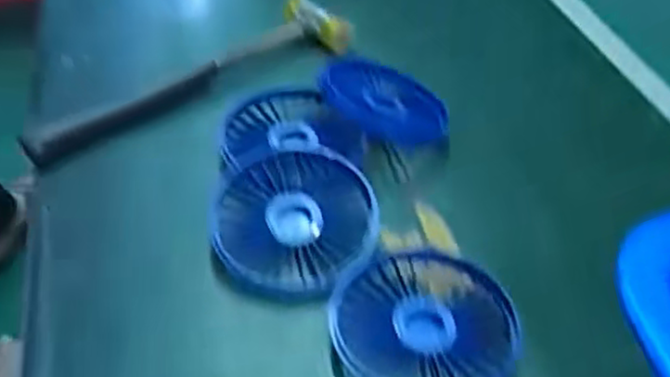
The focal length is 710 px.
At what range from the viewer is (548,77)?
1.683 ft

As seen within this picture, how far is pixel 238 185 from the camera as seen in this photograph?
0.395 meters

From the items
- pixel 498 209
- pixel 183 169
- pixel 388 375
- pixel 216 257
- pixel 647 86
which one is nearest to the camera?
pixel 388 375

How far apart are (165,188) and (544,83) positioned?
28.0 cm

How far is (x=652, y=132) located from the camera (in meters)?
0.494

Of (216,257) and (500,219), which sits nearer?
(216,257)

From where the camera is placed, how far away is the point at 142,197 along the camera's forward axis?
0.400 meters

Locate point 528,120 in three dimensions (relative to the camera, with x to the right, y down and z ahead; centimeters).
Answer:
(13.8, -4.9, 50.8)

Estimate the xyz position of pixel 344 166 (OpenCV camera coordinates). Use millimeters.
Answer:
(5, -12, 402)

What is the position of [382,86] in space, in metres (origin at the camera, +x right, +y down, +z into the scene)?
(0.032, -0.068, 0.476)

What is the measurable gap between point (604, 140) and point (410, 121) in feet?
0.489

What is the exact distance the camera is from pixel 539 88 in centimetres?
51.1

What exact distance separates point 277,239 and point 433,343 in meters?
0.099

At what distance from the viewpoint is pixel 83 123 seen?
443 mm

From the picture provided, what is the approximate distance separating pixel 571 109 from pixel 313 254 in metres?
0.240

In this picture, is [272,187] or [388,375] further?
[272,187]

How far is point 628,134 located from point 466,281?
0.213 meters

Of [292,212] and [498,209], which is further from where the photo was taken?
[498,209]

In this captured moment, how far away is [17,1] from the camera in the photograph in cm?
169.1

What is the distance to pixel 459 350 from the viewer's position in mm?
334

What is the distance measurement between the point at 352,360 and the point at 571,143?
0.265 metres

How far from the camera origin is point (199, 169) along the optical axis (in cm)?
41.2

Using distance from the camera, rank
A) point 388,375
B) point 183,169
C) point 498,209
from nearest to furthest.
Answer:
point 388,375 < point 183,169 < point 498,209
